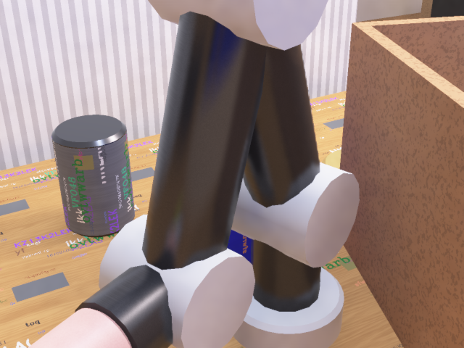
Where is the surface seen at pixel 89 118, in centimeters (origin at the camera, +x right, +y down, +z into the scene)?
(-14.7, -5.7, 64.9)

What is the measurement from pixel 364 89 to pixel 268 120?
0.18m

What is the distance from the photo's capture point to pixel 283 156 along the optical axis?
413 millimetres

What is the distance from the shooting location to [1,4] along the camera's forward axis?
736 millimetres

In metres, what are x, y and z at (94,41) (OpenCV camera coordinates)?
(-0.177, -0.171, 0.809)

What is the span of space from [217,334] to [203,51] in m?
0.19

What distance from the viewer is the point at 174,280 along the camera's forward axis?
39.8 centimetres

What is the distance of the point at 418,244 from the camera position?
0.47m

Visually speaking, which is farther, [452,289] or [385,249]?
[385,249]

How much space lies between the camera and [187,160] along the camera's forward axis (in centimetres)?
37.3

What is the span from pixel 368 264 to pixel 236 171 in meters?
0.24

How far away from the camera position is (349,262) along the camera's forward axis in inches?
24.10

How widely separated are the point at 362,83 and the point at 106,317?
0.30m

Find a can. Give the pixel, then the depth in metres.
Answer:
[94,174], 0.613 metres

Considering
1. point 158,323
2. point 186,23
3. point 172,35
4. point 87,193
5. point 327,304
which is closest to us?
point 186,23

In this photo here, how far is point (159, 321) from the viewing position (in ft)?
1.27

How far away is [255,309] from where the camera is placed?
1.642ft

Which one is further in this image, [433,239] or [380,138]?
[380,138]
